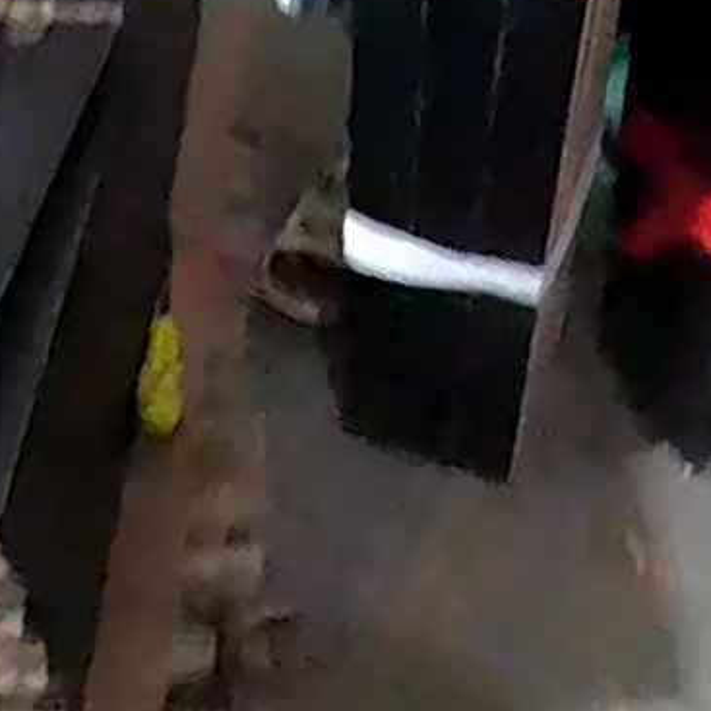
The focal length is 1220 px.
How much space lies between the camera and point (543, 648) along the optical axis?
3.247ft

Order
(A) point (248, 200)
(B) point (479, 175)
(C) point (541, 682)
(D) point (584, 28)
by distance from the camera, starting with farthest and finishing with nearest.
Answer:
(A) point (248, 200), (C) point (541, 682), (B) point (479, 175), (D) point (584, 28)

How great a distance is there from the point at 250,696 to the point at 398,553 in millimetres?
317

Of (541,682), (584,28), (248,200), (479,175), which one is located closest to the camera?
(584,28)

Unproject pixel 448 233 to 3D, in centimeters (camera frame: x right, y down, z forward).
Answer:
(6.8, -8.8, 88.3)

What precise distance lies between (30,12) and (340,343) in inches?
14.38

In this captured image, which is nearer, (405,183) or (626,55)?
(405,183)

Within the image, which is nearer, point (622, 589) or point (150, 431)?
point (150, 431)

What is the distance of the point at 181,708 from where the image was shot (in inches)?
29.09

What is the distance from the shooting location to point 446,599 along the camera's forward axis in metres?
1.022

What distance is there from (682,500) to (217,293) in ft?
1.413

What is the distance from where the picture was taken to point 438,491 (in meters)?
1.045

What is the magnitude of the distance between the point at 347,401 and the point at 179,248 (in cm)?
19.5

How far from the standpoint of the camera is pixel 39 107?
836mm

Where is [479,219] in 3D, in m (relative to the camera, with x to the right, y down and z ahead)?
(0.088, -0.096, 0.860)

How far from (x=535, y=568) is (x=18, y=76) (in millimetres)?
550

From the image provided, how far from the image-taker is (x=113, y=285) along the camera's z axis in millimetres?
891

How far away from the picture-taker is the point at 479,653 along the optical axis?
1003 mm

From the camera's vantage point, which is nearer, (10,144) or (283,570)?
(10,144)

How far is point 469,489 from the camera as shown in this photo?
1.037 meters

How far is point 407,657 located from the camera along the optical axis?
1.018 meters

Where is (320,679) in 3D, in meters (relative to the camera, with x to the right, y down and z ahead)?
(-0.028, 0.271, 1.030)

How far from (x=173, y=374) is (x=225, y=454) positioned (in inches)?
2.75
